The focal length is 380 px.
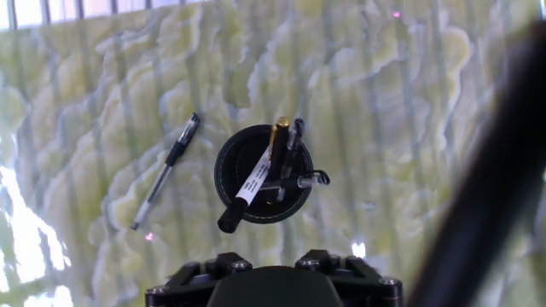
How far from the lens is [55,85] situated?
17.58 inches

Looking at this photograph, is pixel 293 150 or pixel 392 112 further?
pixel 392 112

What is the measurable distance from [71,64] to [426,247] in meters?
0.458

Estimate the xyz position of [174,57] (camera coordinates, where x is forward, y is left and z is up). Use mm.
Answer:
(442, 117, 116)

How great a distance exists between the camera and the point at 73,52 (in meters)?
0.445

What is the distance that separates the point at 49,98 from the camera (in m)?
0.447

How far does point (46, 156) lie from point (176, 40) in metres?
0.202

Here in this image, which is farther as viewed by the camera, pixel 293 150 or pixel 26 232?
pixel 26 232

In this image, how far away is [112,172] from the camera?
44.8 cm

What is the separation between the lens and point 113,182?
44.8cm

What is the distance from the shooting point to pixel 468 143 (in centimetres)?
43.6

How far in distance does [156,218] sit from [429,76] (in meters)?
0.352

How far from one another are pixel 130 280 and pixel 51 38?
0.294 meters

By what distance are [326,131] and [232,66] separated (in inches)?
5.15

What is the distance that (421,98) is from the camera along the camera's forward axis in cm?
43.7

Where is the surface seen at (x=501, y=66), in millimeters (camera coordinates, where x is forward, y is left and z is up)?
(434, -252, 103)

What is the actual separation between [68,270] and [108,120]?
182 mm

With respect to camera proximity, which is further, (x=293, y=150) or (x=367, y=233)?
(x=367, y=233)

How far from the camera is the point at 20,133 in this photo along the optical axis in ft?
1.474

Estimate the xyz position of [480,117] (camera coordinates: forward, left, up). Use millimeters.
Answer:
(436, -230, 47)

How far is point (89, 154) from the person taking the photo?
44.8cm
